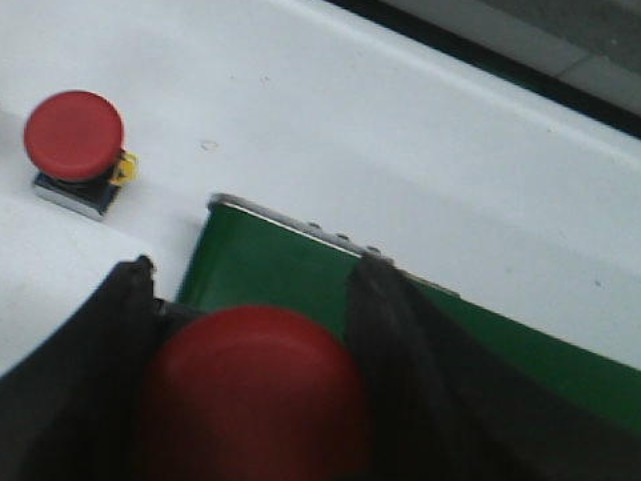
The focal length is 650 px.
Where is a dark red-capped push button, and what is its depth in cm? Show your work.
Pixel: (75, 131)
Endpoints: (24, 136), (123, 136)
Apparent size = 123 - 24 = 99 px
Physical size: about 3.8 cm
Depth = focal length * physical size / apparent size = 650 * 3.8 / 99 = 24.9 cm
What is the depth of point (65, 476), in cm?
7.4
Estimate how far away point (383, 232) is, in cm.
35.7
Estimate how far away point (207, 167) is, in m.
0.347
